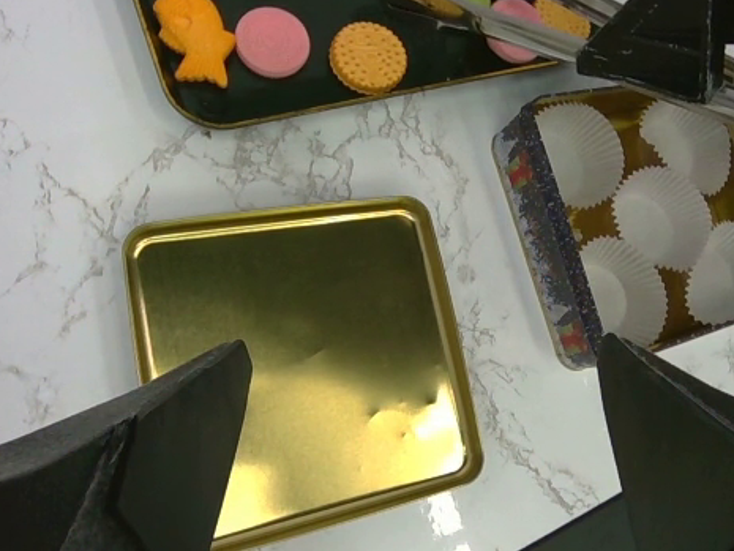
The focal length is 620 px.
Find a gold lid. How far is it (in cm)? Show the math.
Position in the image: (292, 357)
Endpoints: (268, 211), (335, 523)
Size in pixels = √((335 - 268)² + (523 - 211)²) = 319 px
True size ≈ 17.6 cm
Depth = focal length × true size / size in pixels = 620 × 17.6 / 319 = 34.2 cm
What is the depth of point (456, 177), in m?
0.409
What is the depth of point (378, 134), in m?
0.396
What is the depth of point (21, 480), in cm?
6.9
